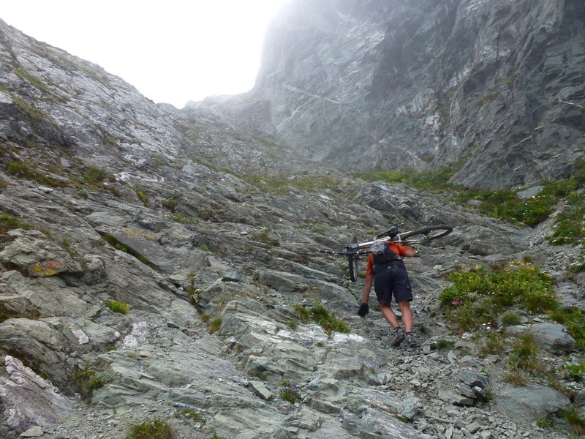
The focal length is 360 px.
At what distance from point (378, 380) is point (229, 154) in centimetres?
3427

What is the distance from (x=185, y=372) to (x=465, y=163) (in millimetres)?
31929

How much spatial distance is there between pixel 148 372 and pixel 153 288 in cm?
398

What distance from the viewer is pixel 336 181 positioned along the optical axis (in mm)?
34406

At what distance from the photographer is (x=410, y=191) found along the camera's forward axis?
3050 centimetres

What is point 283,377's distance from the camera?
23.3 ft

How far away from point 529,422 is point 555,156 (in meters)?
25.3

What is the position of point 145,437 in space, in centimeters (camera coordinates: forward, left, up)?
(490, 202, -300)

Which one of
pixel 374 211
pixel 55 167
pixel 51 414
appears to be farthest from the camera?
pixel 374 211

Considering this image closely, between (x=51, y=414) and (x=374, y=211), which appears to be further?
(x=374, y=211)

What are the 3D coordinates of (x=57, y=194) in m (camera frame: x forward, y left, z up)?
(13.41, 8.87, 0.92)

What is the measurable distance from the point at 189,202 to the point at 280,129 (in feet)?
149

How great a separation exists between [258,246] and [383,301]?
671 cm

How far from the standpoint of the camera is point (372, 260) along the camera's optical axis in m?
11.1

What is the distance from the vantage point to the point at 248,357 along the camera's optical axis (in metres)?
7.67

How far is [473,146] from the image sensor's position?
3353 centimetres

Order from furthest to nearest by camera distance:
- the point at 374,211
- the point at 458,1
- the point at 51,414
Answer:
the point at 458,1
the point at 374,211
the point at 51,414

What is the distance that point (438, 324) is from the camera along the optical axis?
9852 mm

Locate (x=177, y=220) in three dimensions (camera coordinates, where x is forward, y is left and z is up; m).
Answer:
(16.53, 5.36, -0.05)

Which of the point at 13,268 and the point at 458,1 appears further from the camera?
the point at 458,1

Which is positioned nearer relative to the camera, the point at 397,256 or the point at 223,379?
the point at 223,379

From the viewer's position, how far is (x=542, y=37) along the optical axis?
103ft

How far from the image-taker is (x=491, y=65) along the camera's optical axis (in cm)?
3744
